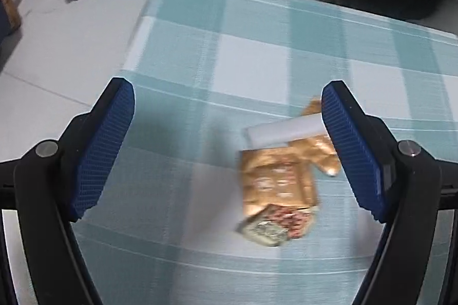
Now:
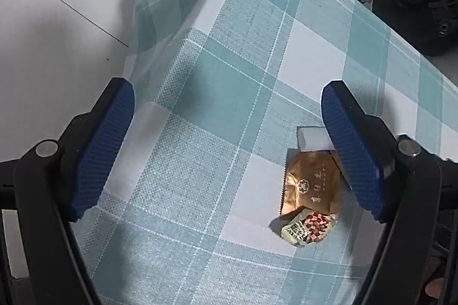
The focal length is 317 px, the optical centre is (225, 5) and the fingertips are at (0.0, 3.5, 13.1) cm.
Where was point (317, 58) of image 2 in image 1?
[255, 61]
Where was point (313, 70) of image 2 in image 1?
[253, 72]
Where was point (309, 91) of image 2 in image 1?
[252, 93]
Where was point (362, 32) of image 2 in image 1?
[306, 21]
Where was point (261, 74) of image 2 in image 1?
[192, 91]
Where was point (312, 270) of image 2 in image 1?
[308, 270]
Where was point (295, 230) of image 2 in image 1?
[266, 230]
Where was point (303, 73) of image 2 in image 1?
[241, 78]
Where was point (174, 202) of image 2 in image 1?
[127, 217]
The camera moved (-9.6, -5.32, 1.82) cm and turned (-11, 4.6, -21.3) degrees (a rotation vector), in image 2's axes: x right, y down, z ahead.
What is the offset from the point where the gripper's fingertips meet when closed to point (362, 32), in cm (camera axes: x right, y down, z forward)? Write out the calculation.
Match in image 1: (306, 21)
Lens distortion: too large to triangulate
Depth by eye ~ 34.4 cm
Right of the camera ~ 15.9 cm
Down from the camera ~ 3.1 cm
Offset = (right, down, depth) - fingertips = (15.9, 3.1, 34.4) - (0.0, 3.5, 13.1) = (15.9, -0.4, 21.3) cm
Would the fingertips close on that exact spot? no
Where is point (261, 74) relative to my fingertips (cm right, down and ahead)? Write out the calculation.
Match in image 1: (192, 91)
Lens distortion: small
Corrected for the turn = (192, 91) rotated by (11, -4.6, 21.3) degrees = (150, 8)
Parallax in x = 150 - 261 = -111 px
Pixels from centre = 150 - 225 = -75 px
Depth = (focal length * move right - pixels from centre * move ahead) / parallax = (317 * (-9.6) - (-75) * 1.82) / (-111) = (-3043.2 - (-136.5)) / (-111) = -2906.7 / (-111) = 26.2 cm
Right of the camera = (x - centre x) * depth / focal length = (261 - 225) * 26.2 / 317 = 3.0 cm
Down from the camera = (y - centre y) * depth / focal length = (74 - 5) * 26.2 / 317 = 5.7 cm
Offset = (right, down, depth) - fingertips = (3.0, 5.7, 26.2) - (0.0, 3.5, 13.1) = (3.0, 2.2, 13.1) cm
Would the fingertips close on that exact spot? no
